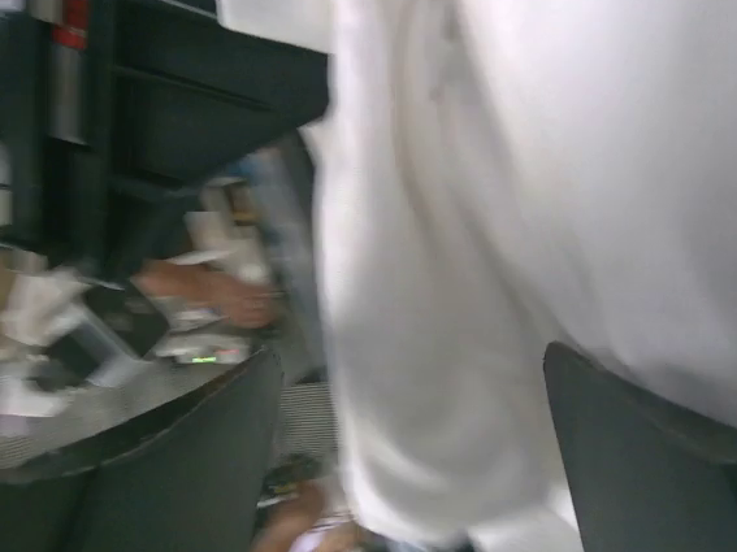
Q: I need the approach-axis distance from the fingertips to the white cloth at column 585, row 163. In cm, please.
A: Around 1.4 cm to go.
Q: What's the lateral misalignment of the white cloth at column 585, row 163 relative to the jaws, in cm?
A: Looks like 4.0 cm right.
